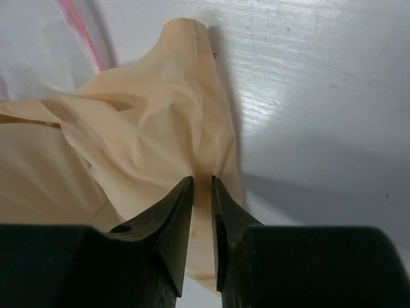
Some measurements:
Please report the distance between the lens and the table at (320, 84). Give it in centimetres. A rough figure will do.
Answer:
Estimated at 11cm.
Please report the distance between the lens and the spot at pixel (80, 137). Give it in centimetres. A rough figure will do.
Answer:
Estimated at 17cm.
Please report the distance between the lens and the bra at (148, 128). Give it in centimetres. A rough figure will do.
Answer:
Estimated at 15cm.
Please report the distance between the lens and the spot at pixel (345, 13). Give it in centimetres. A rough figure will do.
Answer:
Estimated at 10cm.
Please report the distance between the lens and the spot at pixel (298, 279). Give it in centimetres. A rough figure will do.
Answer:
Estimated at 3cm.
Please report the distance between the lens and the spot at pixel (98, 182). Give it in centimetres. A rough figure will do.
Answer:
Estimated at 19cm.
